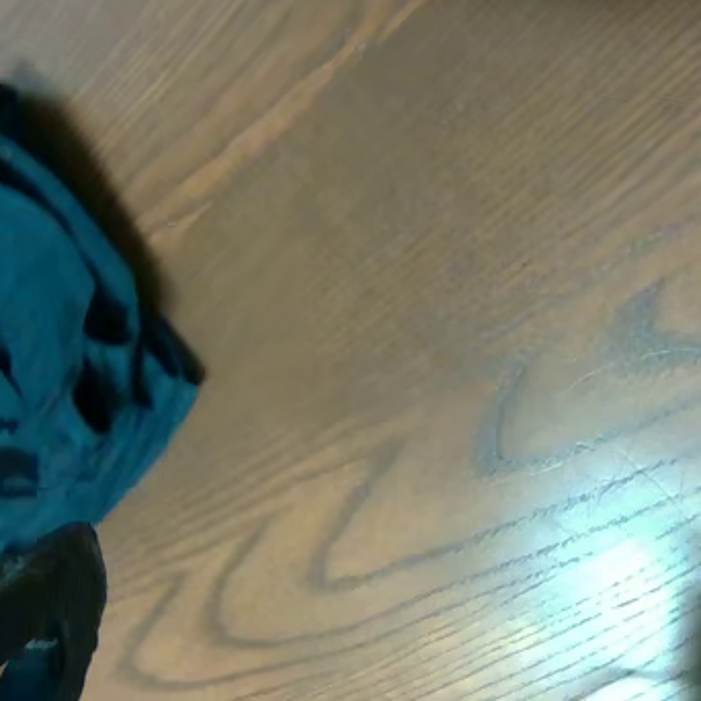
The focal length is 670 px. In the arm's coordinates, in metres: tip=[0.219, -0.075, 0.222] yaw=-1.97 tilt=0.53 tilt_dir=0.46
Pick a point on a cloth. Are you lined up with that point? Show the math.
Cloth: at (13, 333)
Spot straight below the gripper: (632, 362)
Offset right in the picture ≈ -0.393 m
Offset up in the picture ≈ -0.001 m
Picture right, in the arm's axes = (cos(yaw), sin(yaw)) = (cos(-1.97), sin(-1.97)) = (-0.389, -0.921)
Picture up, in the arm's axes = (-sin(yaw), cos(yaw)) = (0.921, -0.389)
Move = offset right × picture right + offset up × picture up = -0.393 × (-0.389, -0.921) + (-0.001) × (0.921, -0.389) = (0.152, 0.362) m
New position = tip + move = (0.219, -0.075) + (0.152, 0.362) = (0.371, 0.287) m
Distance to move = √(0.152² + 0.362²) = 0.393 m
Lined up (within 0.02 m)? 0.393 ≥ 0.02, so no
